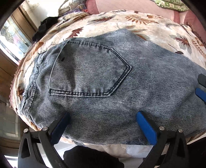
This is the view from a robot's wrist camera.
Q1. Relative to the camera, is the point at x=81, y=138 nearer than the point at x=142, y=57?
A1. Yes

Q2. The point at x=131, y=71 to the point at x=81, y=138, how far, in centimetres?
A2. 12.1

Q3. Looking at this photo, what's the depth of the point at x=59, y=57, in centimetres?
A3. 11.2

Q4. What distance is the point at x=46, y=72 from the camera at, in centimetres?
A4. 10.5

Q5. Tell me how far into the scene the point at x=122, y=73 sits, measured from the camera. Answer in centimetres.
A5. 11.6

Q6. Measure how far the point at x=142, y=57 and the point at x=59, y=57 are from each other. Answer in centimetres.
A6. 14.7

